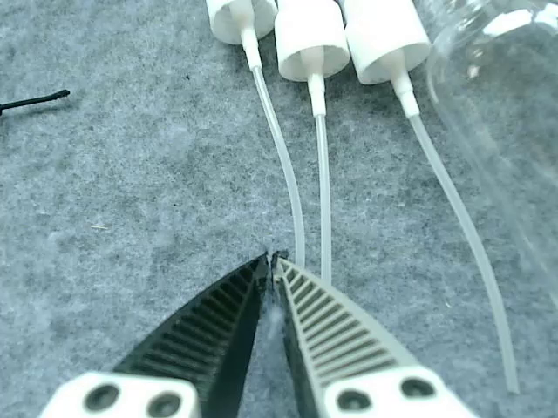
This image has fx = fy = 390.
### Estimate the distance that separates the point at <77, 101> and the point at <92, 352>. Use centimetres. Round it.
That's roughly 10cm.

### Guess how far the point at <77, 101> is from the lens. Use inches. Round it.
About 6in from the camera.

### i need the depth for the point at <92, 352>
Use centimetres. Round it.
Maybe 15cm.

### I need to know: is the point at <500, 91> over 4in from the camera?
Yes.

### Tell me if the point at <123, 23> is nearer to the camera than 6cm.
No.

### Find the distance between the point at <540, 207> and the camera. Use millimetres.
123mm, roughly.

